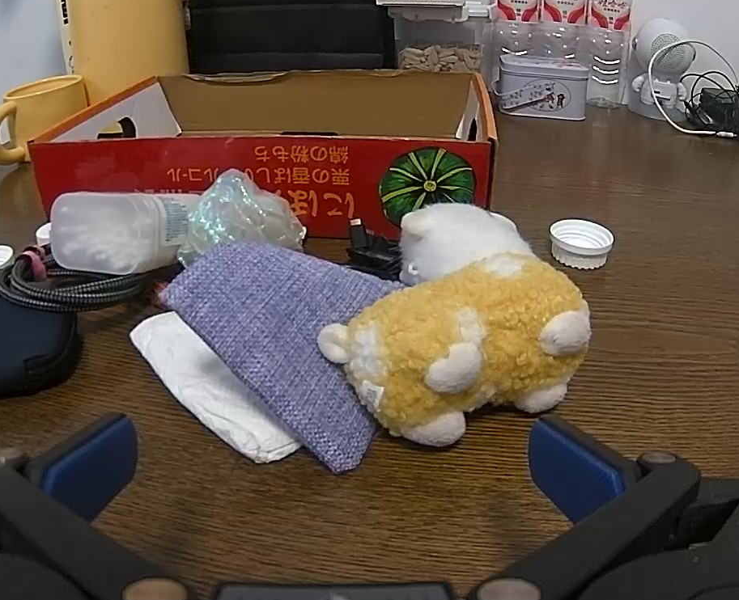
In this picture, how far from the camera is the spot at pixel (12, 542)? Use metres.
0.068 m

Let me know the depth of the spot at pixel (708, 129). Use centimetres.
66.9 cm

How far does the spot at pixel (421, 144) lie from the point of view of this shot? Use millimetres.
348 mm

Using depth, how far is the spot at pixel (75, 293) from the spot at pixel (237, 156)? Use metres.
0.140 m

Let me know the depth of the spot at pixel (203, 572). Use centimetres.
18.5 cm

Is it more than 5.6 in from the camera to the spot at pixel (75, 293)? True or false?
true

